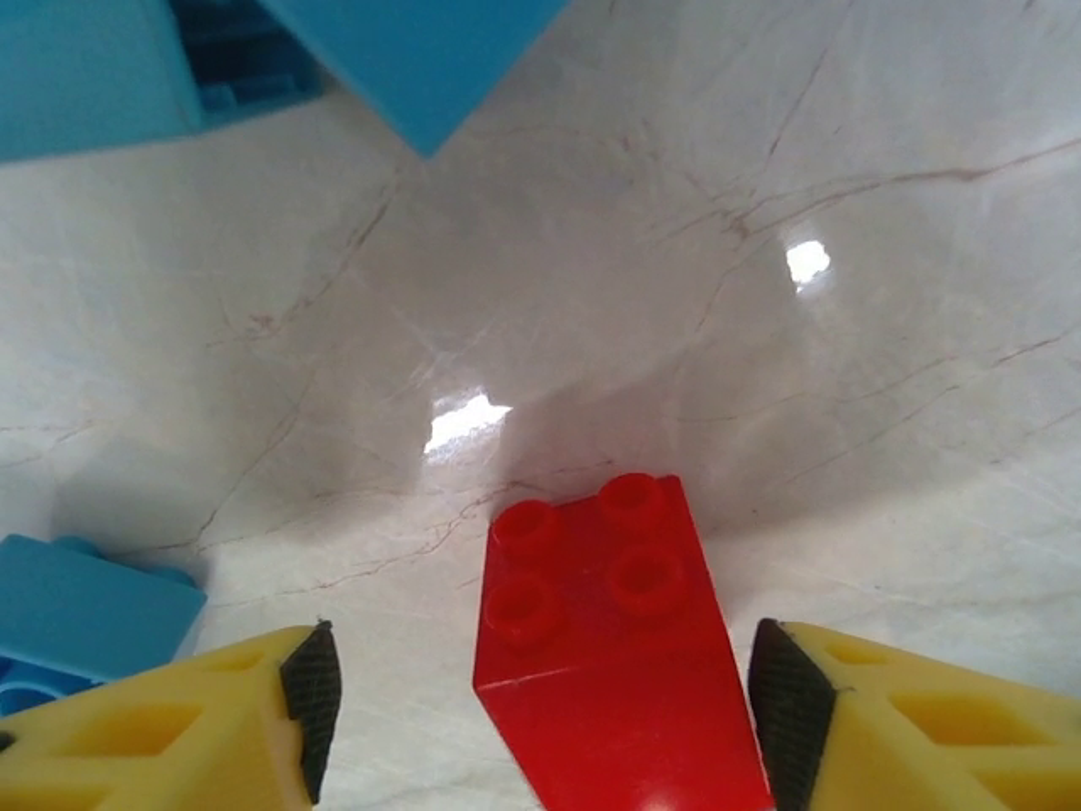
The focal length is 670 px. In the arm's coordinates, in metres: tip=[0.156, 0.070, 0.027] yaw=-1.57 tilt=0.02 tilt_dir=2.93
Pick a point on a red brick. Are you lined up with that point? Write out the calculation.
Red brick: pixel (600, 592)
Where the gripper would land: (543, 658)
Error right in the picture ≈ 0.008 m
Error up in the picture ≈ 0.013 m
Picture right, in the arm's axes = (cos(yaw), sin(yaw)) = (cos(-1.57), sin(-1.57)) = (0.001, -1.000)
Picture up, in the arm's axes = (-sin(yaw), cos(yaw)) = (1.000, 0.001)
Move = error right × picture right + error up × picture up = 0.008 × (0.001, -1.000) + 0.013 × (1.000, 0.001) = (0.013, -0.008) m
New position = tip + move = (0.156, 0.070) + (0.013, -0.008) = (0.169, 0.062) m
Length of the move = √(0.013² + (-0.008)²) = 0.015 m
Lined up (within 0.02 m)? 0.015 < 0.02, so yes
